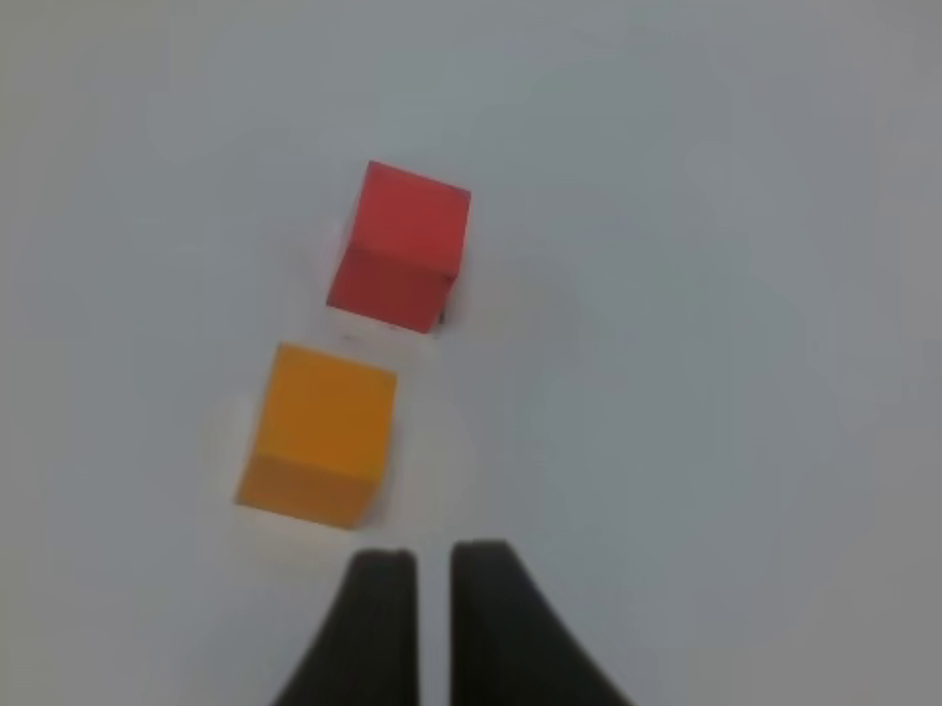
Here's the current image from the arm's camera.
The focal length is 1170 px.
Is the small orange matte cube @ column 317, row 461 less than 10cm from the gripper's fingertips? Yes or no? no
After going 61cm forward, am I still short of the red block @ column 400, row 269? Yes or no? no
